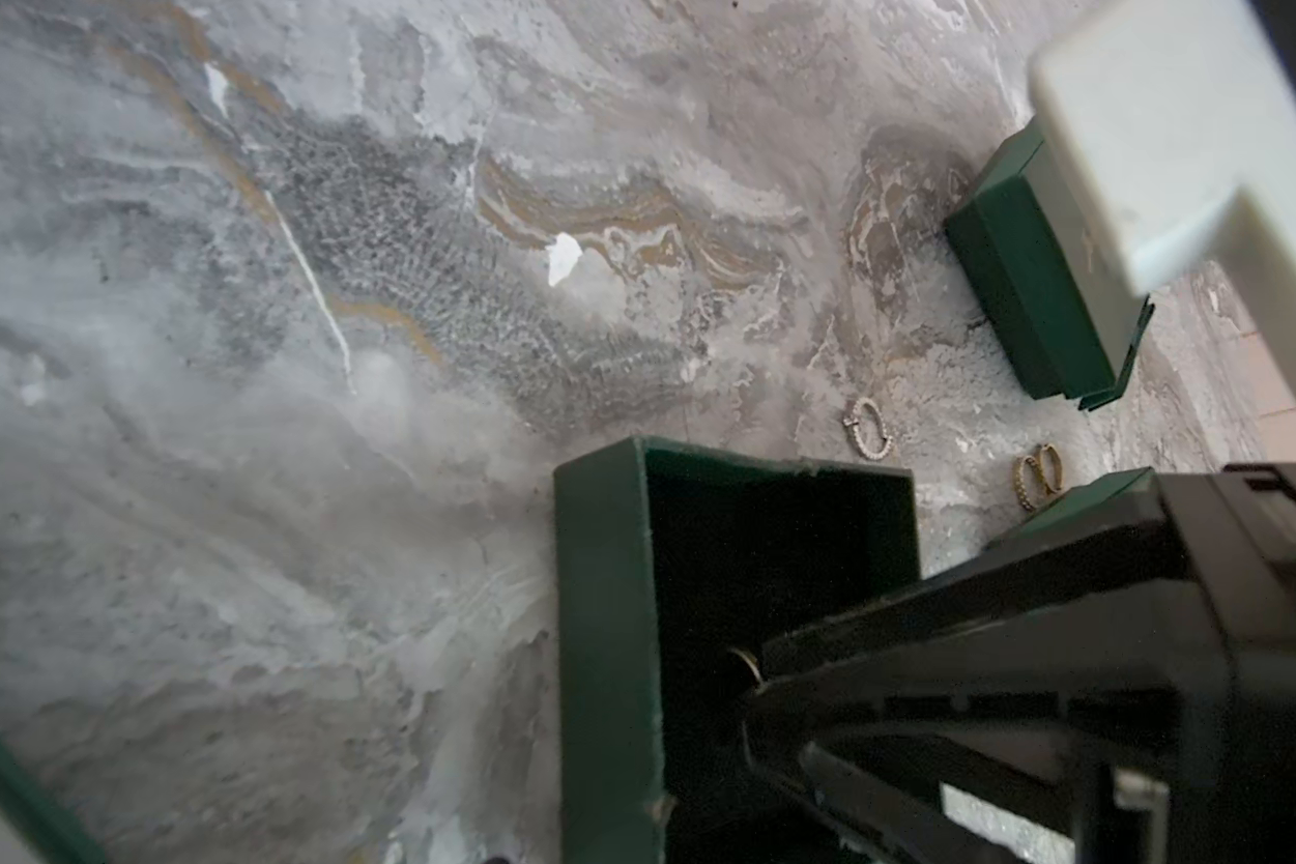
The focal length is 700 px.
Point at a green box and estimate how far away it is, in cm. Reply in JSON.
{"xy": [999, 232], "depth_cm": 24.8}
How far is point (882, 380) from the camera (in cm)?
22.2
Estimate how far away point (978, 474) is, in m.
0.25
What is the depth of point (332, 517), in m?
0.11
